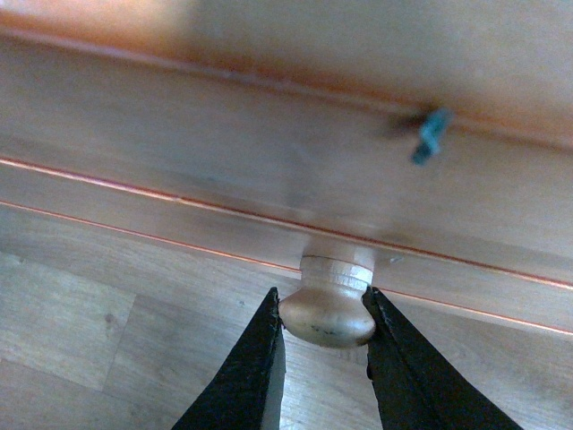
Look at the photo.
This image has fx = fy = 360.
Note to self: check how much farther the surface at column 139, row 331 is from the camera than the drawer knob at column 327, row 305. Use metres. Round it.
0.32

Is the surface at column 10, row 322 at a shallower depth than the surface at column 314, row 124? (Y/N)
N

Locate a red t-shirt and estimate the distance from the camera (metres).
no red t-shirt visible

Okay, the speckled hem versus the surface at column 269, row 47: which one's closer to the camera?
speckled hem not found

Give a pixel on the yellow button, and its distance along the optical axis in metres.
not visible

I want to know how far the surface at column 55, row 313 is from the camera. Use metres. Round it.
0.41

